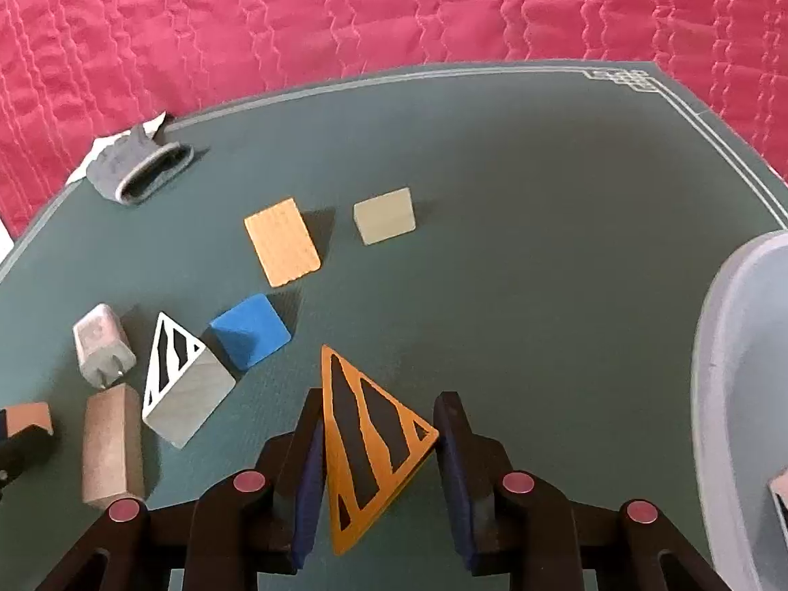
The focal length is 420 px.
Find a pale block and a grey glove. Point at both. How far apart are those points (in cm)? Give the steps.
Pale block: at (385, 216), depth ≈ 21.9 cm
Grey glove: at (157, 164), depth ≈ 34.4 cm
Offset in the image plane ≈ 22.7 cm
Depth offset = 34.4 - 21.9 = 12.5 cm
Straight-line distance = √(offset in the image plane² + depth offset²) = √(22.7² + 12.5²) = 25.9 cm
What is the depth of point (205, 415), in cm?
16.7
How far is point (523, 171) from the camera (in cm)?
25.4
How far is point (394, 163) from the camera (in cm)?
28.6
